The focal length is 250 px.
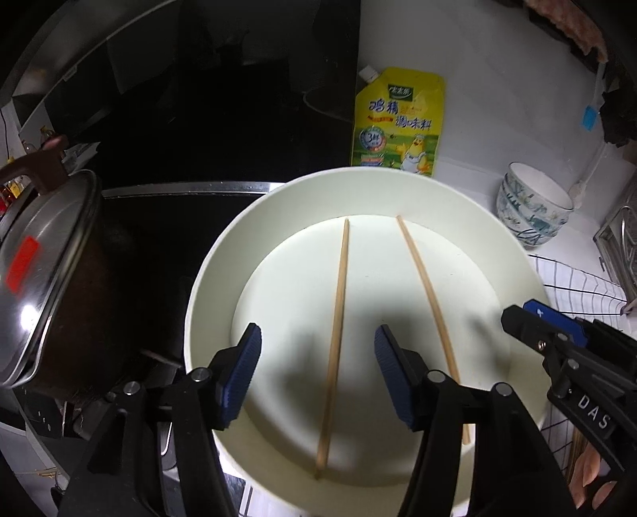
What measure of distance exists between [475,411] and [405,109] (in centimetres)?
33.3

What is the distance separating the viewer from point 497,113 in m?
0.23

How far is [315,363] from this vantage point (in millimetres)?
178

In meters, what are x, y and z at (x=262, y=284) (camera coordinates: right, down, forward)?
(-0.050, 0.016, 0.215)

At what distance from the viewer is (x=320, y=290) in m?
0.21

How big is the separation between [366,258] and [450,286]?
3.52 inches

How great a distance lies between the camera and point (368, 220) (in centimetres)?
25.6

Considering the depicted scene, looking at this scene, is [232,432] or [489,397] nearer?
[489,397]

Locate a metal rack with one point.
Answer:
(621,242)

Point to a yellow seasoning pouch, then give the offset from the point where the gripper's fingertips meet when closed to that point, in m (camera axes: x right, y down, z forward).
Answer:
(398, 119), offset (0.107, -0.232, 0.140)

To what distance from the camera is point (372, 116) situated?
0.27 meters

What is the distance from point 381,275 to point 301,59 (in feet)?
0.76

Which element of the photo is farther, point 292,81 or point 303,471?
point 292,81

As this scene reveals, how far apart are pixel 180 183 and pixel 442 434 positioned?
42.2cm

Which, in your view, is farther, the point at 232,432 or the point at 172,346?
the point at 172,346

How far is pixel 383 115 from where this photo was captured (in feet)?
0.88

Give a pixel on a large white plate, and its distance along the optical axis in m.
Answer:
(278, 222), 0.221 m

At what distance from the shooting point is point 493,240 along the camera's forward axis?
199 millimetres

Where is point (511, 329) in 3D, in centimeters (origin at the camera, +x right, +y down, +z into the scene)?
(12.0, 3.9, 11.3)

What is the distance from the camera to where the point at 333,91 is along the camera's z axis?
205 millimetres

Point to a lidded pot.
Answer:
(35, 278)
